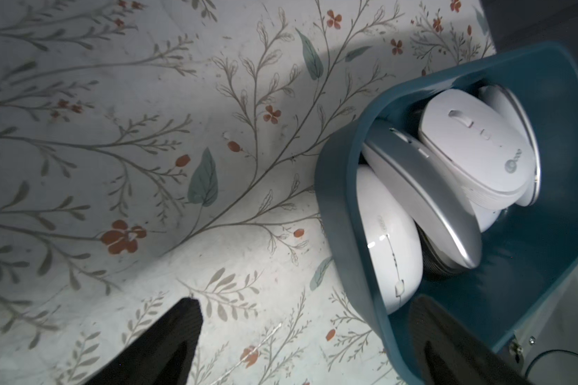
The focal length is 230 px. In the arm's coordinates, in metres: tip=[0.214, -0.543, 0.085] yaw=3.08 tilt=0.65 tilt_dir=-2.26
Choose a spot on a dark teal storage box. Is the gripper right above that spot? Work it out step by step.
Dark teal storage box: pixel (537, 240)
Spot straight below the gripper: (261, 261)
Offset right in the image ≈ 0.234 m
Offset up in the image ≈ 0.000 m
Image right, in the arm's axes = (cos(yaw), sin(yaw)) = (cos(3.08), sin(3.08)) = (-0.998, 0.062)
Image up, in the arm's axes = (-sin(yaw), cos(yaw)) = (-0.062, -0.998)
Move = offset right · image right + offset up · image up = 0.234 · (-0.998, 0.062) + 0.000 · (-0.062, -0.998) = (-0.234, 0.015) m
New position = tip + move = (0.214, -0.543) + (-0.234, 0.015) = (-0.020, -0.528) m
Distance to move = √((-0.234)² + 0.015²) = 0.234 m
Lined up (within 0.02 m)? 0.234 ≥ 0.02, so no
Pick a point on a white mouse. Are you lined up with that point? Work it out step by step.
White mouse: pixel (389, 226)
Spot straight below the gripper: (261, 261)
Offset right in the image ≈ 0.067 m
Offset up in the image ≈ 0.023 m
Image right, in the arm's axes = (cos(yaw), sin(yaw)) = (cos(3.08), sin(3.08)) = (-0.998, 0.062)
Image up, in the arm's axes = (-sin(yaw), cos(yaw)) = (-0.062, -0.998)
Move = offset right · image right + offset up · image up = 0.067 · (-0.998, 0.062) + 0.023 · (-0.062, -0.998) = (-0.068, -0.019) m
New position = tip + move = (0.214, -0.543) + (-0.068, -0.019) = (0.146, -0.562) m
Distance to move = √((-0.068)² + (-0.019)²) = 0.071 m
Lined up (within 0.02 m)? 0.071 ≥ 0.02, so no
